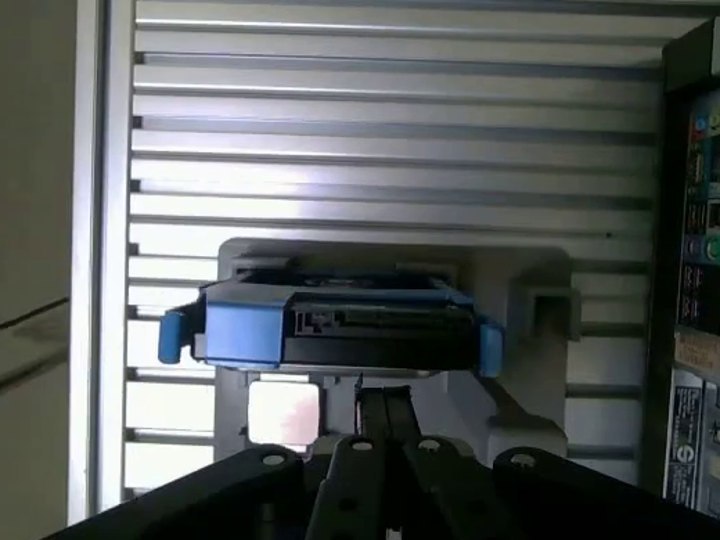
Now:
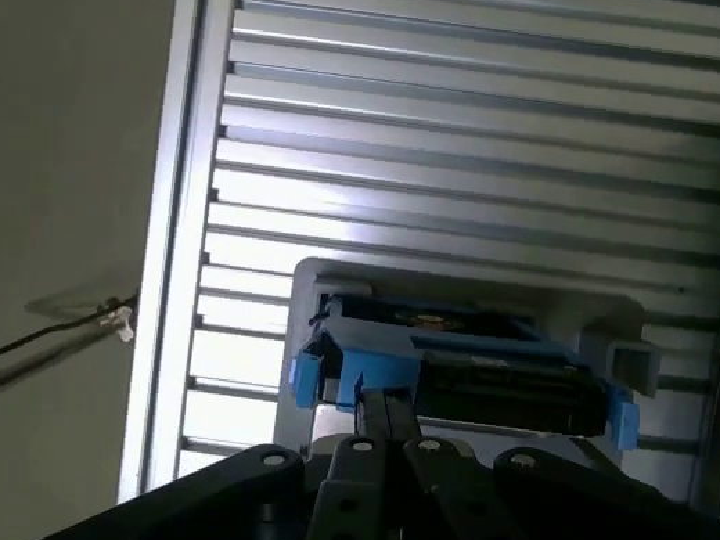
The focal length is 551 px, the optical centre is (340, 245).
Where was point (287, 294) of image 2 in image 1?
[214, 276]
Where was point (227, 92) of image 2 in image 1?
[137, 82]
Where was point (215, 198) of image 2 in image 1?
[136, 189]
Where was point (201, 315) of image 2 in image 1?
[134, 305]
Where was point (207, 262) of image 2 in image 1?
[135, 253]
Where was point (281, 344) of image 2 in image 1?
hidden
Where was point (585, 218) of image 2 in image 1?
[503, 172]
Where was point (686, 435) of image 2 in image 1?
[626, 380]
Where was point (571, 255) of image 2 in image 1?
[493, 211]
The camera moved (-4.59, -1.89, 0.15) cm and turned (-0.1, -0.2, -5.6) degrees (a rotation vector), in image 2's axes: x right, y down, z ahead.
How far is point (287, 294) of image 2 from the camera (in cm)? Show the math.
Same point in image 1: (214, 276)
Lens distortion: small
Without the rotation = (214, 276) rotated by (0.1, 0.2, 5.6) degrees = (214, 263)
Disparity in x = 214 - 287 = -73 px
Pixels from centre = 214 - 340 = -126 px
Depth = (focal length * move right - pixels from centre * move ahead) / disparity = (551 * (-4.59) - (-126) * 0.15) / (-73) = (-2529.09 - (-18.9)) / (-73) = -2510.19 / (-73) = 34.4 cm
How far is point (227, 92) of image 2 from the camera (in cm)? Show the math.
Same point in image 1: (137, 82)
Lens distortion: small
Without the rotation = (137, 82) rotated by (0.1, 0.2, 5.6) degrees = (156, 62)
Disparity in x = 156 - 227 = -71 px
Pixels from centre = 156 - 340 = -184 px
Depth = (focal length * move right - pixels from centre * move ahead) / disparity = (551 * (-4.59) - (-184) * 0.15) / (-71) = (-2529.09 - (-27.6)) / (-71) = -2501.49 / (-71) = 35.2 cm
